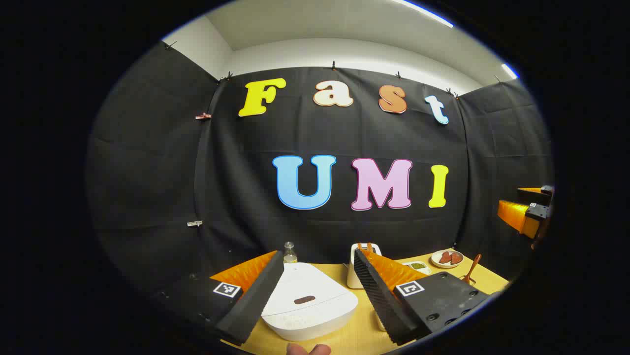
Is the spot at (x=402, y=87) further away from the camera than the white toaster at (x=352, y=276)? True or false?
True

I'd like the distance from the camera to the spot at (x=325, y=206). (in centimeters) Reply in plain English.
Relative to the camera, the spot at (x=325, y=206) sits at a depth of 78.6 centimeters.

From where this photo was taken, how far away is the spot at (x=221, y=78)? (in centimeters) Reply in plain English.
From where the picture was taken, the spot at (x=221, y=78) is about 80.5 centimeters away.

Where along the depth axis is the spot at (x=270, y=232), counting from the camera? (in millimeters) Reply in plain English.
The estimated depth of the spot at (x=270, y=232) from the camera is 777 millimeters.

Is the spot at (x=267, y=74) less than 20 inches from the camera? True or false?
False

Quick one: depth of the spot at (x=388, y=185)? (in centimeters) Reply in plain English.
Along the camera's viewing axis, the spot at (x=388, y=185) is 77.2 centimeters out.

